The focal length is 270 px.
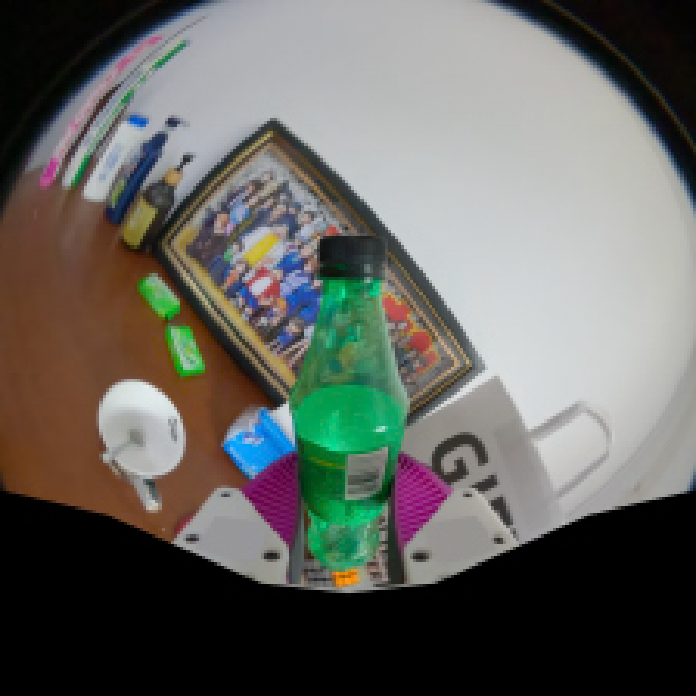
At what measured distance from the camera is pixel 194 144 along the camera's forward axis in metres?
0.41

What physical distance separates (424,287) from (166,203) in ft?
1.57

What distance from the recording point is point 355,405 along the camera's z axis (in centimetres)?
9.5

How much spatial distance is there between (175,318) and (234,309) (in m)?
0.11

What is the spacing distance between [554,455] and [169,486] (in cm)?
90.4

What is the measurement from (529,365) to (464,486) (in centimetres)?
34.9

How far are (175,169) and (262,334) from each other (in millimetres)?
356

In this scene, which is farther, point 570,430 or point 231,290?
point 570,430

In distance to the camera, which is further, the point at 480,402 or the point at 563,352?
the point at 563,352

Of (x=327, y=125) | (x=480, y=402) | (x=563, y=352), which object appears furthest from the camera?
(x=563, y=352)

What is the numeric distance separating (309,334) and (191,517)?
349 millimetres

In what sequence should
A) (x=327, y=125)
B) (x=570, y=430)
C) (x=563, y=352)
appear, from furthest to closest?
(x=570, y=430) → (x=563, y=352) → (x=327, y=125)

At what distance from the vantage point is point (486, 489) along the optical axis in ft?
0.93

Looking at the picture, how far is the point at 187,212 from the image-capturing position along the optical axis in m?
0.40

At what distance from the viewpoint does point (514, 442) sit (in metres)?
0.29

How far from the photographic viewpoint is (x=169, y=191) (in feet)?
1.10

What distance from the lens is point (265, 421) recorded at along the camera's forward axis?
0.34m

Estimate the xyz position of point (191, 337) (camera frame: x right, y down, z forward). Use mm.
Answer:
(-253, -16, 386)

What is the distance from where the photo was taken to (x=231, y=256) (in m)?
0.43

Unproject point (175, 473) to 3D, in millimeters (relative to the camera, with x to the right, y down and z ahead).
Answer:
(-214, 157, 257)

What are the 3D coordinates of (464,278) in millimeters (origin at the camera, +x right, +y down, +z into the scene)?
(216, -129, 464)

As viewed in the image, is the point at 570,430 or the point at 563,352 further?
the point at 570,430

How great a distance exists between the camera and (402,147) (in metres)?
0.39
